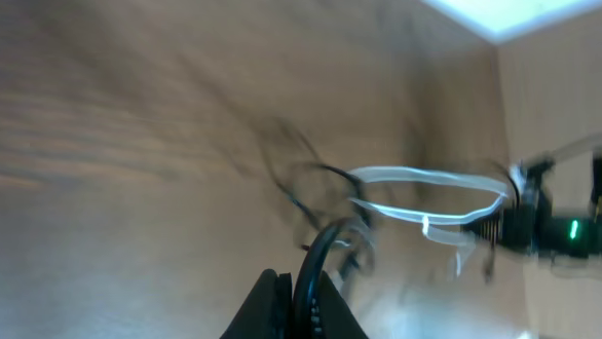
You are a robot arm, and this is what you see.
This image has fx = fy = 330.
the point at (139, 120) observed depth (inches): 11.8
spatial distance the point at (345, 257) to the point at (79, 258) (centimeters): 31.3
